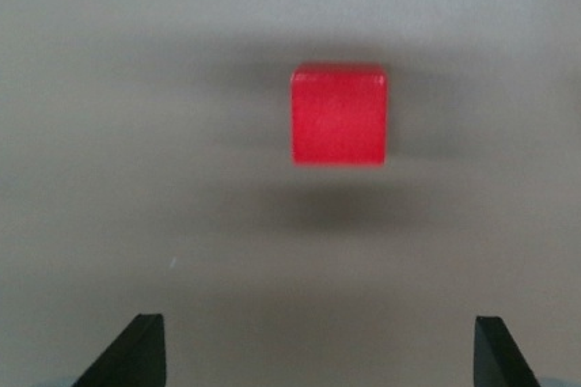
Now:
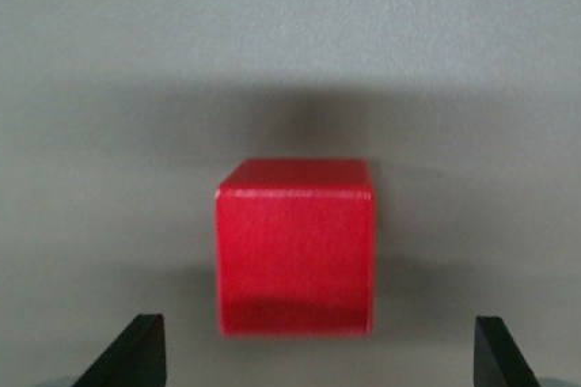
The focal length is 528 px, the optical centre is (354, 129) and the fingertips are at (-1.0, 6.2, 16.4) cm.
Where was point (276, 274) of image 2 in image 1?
[327, 131]
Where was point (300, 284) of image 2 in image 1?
[342, 136]
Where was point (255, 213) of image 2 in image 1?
[315, 91]
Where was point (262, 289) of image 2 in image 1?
[319, 140]
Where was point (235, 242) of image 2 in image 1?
[303, 110]
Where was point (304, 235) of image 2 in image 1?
[344, 105]
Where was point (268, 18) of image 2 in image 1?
out of view
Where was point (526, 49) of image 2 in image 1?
out of view
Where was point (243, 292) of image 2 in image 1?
[307, 142]
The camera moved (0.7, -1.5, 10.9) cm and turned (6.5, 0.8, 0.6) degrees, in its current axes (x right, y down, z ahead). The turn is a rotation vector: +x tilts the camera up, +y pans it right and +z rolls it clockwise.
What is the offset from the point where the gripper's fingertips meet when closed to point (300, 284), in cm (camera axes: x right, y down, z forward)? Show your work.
In image 1: (342, 136)
Lens distortion: small
Corrected for the turn = (342, 136) rotated by (-6.5, -0.8, -0.6) degrees = (335, 196)
Shift in y = 196 − 284 = -88 px
Pixels from centre = 196 − 129 = 67 px
Depth = (focal length × move down − pixels from centre × move ahead) ÷ shift = (528 × (-1.5) − 67 × 10.9) ÷ (-88) = (-792 − 730.3) ÷ (-88) = -1522.3 ÷ (-88) = 17.3 cm
Right of the camera = (x − centre x) × depth ÷ focal length = (300 − 354) × 17.3 ÷ 528 = -1.8 cm
Down from the camera = (y − centre y) × depth ÷ focal length = (284 − 129) × 17.3 ÷ 528 = 5.1 cm
From the fingertips = (right, down, depth) − fingertips = (-1.8, 5.1, 17.3) − (-1.0, 6.2, 16.4) = (-0.8, -1.1, 0.9) cm
Is that point where the fingertips would close? maybe
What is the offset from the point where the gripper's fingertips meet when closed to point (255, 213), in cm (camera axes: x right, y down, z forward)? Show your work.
In image 1: (315, 91)
Lens distortion: small
Corrected for the turn = (315, 91) rotated by (-6.5, -0.8, -0.6) degrees = (308, 151)
Shift in y = 151 − 213 = -62 px
Pixels from centre = 151 − 129 = 22 px
Depth = (focal length × move down − pixels from centre × move ahead) ÷ shift = (528 × (-1.5) − 22 × 10.9) ÷ (-62) = (-792 − 239.8) ÷ (-62) = -1031.8 ÷ (-62) = 16.6 cm
Right of the camera = (x − centre x) × depth ÷ focal length = (255 − 354) × 16.6 ÷ 528 = -3.1 cm
Down from the camera = (y − centre y) × depth ÷ focal length = (213 − 129) × 16.6 ÷ 528 = 2.6 cm
From the fingertips = (right, down, depth) − fingertips = (-3.1, 2.6, 16.6) − (-1.0, 6.2, 16.4) = (-2.1, -3.6, 0.2) cm
Is that point where the fingertips would close? no
